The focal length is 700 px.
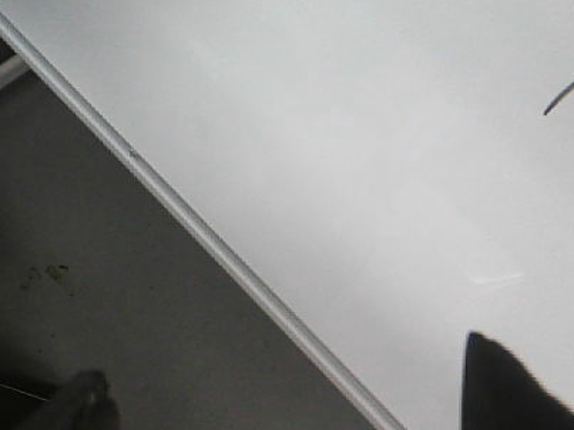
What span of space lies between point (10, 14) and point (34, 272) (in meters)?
0.70

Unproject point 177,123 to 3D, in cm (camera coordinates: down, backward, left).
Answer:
(-6.1, -46.5, 7.3)

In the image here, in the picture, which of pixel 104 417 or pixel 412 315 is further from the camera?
pixel 412 315

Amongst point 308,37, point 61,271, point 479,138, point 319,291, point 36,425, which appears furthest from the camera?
point 61,271

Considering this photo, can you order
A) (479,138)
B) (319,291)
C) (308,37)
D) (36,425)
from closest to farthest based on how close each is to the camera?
1. (36,425)
2. (479,138)
3. (308,37)
4. (319,291)

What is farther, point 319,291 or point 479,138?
point 319,291

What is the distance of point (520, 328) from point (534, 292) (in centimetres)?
2.3

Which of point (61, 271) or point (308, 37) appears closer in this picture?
point (308, 37)

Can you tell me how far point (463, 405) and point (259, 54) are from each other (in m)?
0.32

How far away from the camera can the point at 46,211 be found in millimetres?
1194

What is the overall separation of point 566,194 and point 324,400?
2.724ft

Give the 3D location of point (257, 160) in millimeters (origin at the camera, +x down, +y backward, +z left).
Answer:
(-34, -431, 18)

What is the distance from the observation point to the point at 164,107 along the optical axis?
18.42 inches

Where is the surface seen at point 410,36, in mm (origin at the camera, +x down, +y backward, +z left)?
(-86, -342, -60)

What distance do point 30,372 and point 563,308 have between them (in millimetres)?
950

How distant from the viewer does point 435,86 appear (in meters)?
0.34

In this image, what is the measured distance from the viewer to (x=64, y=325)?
44.43 inches

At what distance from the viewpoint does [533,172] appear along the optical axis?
0.33 metres

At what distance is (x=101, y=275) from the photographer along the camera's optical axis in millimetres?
1159

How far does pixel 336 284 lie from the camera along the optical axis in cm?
42.4

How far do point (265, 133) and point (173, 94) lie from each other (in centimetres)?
7.9

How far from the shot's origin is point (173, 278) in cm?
115.9

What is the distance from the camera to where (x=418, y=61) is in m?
0.34
